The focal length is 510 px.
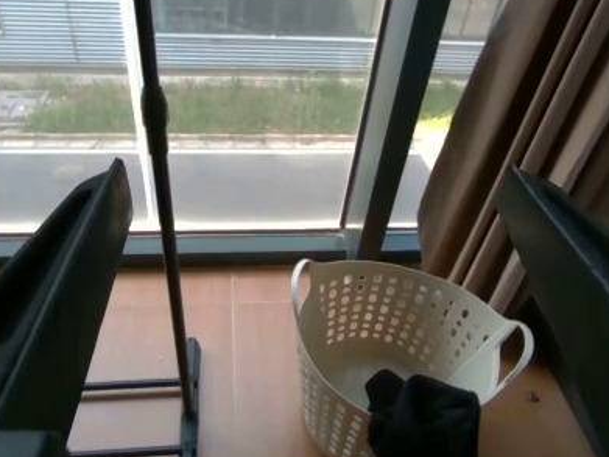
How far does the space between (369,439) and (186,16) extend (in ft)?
2.99

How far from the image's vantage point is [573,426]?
1.18 meters

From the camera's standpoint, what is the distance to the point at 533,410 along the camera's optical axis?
1.19 meters

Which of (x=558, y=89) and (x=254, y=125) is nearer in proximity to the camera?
(x=558, y=89)

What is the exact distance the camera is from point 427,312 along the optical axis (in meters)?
1.08

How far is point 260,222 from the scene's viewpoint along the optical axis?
5.004 ft

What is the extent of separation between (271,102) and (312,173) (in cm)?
25.6

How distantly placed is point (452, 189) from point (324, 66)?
0.42m

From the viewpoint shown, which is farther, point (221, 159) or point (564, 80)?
point (221, 159)

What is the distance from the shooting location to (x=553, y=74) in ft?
2.82

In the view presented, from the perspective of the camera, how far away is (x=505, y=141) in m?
1.05

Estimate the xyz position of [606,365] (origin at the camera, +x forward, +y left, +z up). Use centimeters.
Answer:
(10.6, -6.1, -2.8)

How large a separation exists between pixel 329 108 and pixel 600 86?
63.1cm

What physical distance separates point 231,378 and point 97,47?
83.7cm

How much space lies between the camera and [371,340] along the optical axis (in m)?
1.16

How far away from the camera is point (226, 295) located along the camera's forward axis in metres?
1.33

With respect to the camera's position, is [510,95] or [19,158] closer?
[510,95]

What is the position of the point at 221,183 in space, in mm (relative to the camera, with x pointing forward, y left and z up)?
(1419, 237, 129)

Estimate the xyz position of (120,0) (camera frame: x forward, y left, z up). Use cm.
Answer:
(107.4, 41.0, 50.7)

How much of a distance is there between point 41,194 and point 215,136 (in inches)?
21.91

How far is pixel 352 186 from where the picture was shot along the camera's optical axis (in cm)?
145.3
